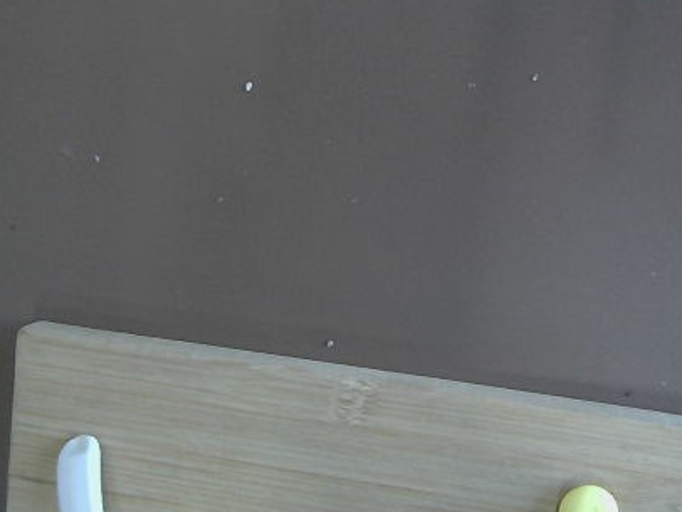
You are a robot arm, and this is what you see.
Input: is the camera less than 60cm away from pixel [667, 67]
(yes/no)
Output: yes
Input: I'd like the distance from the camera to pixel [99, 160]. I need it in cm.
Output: 33.4cm
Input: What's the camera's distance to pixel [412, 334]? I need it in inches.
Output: 12.5in
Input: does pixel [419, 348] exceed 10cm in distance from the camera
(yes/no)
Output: yes
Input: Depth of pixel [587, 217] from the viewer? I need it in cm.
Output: 29.8cm
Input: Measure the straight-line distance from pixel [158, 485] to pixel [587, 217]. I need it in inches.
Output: 8.1in
